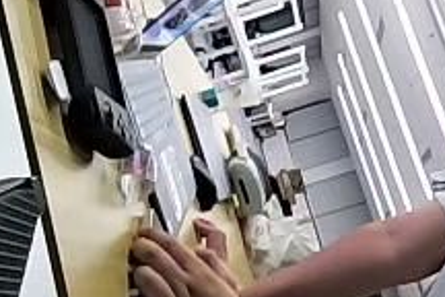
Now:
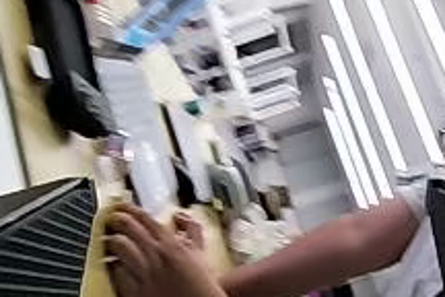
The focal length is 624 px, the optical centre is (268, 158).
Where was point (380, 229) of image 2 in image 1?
[416, 239]
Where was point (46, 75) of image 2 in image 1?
[65, 93]
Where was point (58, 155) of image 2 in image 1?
[79, 182]
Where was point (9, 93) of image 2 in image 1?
[25, 120]
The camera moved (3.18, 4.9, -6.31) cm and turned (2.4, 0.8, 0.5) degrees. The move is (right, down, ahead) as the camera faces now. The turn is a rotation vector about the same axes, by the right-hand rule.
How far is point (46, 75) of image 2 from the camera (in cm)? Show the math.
Same point in image 1: (65, 93)
Lens distortion: small
Without the rotation = (65, 93) rotated by (-2.4, -0.8, -0.5) degrees = (56, 121)
Parallax in y = 121 - 75 = 46 px
Pixels from centre = 121 - 158 = -37 px
Depth = (focal length × move down - pixels from centre × move ahead) / parallax = (624 × 4.9 - (-37) × (-6.31)) / 46 = (3057.6 - 233.47) / 46 = 2824.13 / 46 = 61.4 cm
